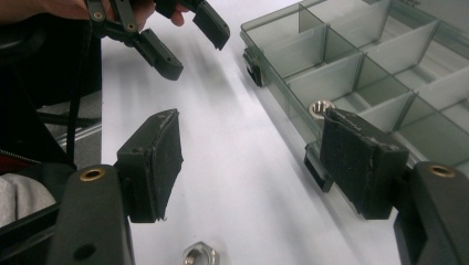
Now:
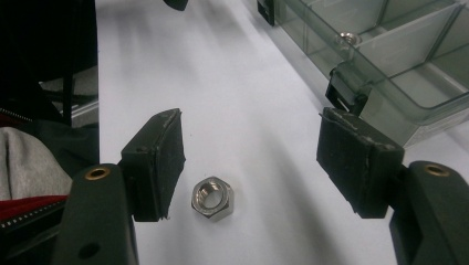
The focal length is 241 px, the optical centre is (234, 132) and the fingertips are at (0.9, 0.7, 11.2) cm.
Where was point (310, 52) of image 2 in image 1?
[291, 116]
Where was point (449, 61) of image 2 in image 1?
[412, 129]
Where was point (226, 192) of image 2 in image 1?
[211, 258]
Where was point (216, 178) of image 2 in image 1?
[203, 243]
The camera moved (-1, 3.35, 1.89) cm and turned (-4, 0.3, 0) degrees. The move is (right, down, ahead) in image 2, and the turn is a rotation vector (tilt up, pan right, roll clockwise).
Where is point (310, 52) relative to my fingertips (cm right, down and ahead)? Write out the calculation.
In image 1: (291, 116)
Lens distortion: small
Without the rotation = (291, 116) rotated by (4, -0.3, 0) degrees = (290, 99)
Disparity in y = 99 − 52 = 47 px
Pixels from centre = 99 − 132 = -33 px
Depth = (focal length × move down − pixels from centre × move ahead) ÷ disparity = (241 × 3.35 − (-33) × 1.89) ÷ 47 = (807.35 − (-62.37)) ÷ 47 = 869.72 ÷ 47 = 18.5 cm
Right of the camera = (x − centre x) × depth ÷ focal length = (310 − 234) × 18.5 ÷ 241 = 5.8 cm
Down from the camera = (y − centre y) × depth ÷ focal length = (52 − 132) × 18.5 ÷ 241 = -6.1 cm
From the fingertips = (right, down, depth) − fingertips = (5.8, -6.1, 18.5) − (0.9, 0.7, 11.2) = (4.9, -6.8, 7.3) cm
Would closing now pinch that exact spot? no
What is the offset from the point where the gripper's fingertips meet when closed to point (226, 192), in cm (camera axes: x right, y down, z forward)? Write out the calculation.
In image 1: (211, 258)
Lens distortion: small
Without the rotation = (211, 258) rotated by (4, -0.3, 0) degrees = (211, 237)
Disparity in y = 237 − 192 = 45 px
Pixels from centre = 237 − 132 = 105 px
Depth = (focal length × move down − pixels from centre × move ahead) ÷ disparity = (241 × 3.35 − 105 × 1.89) ÷ 45 = (807.35 − 198.45) ÷ 45 = 608.9 ÷ 45 = 13.5 cm
Right of the camera = (x − centre x) × depth ÷ focal length = (226 − 234) × 13.5 ÷ 241 = -0.4 cm
Down from the camera = (y − centre y) × depth ÷ focal length = (192 − 132) × 13.5 ÷ 241 = 3.4 cm
From the fingertips = (right, down, depth) − fingertips = (-0.4, 3.4, 13.5) − (0.9, 0.7, 11.2) = (-1.3, 2.7, 2.3) cm
Would closing now pinch that exact spot? no
